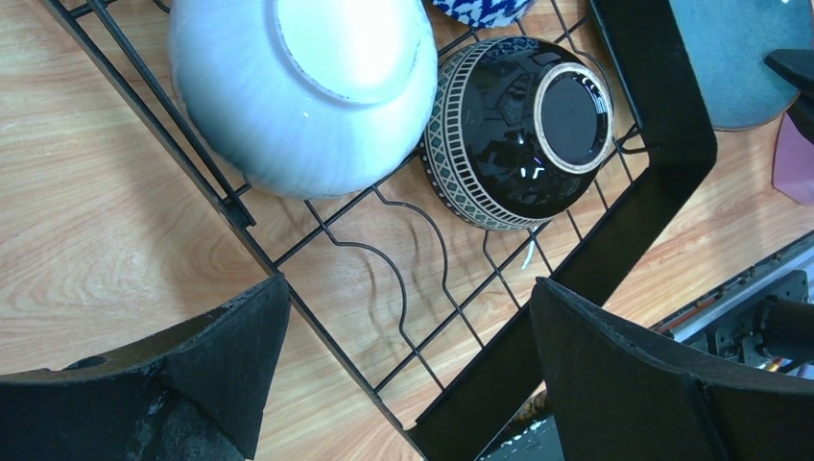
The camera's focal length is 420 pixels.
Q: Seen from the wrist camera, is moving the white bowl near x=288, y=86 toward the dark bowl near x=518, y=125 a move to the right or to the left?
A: right
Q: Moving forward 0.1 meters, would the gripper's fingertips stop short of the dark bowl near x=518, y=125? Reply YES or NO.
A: NO
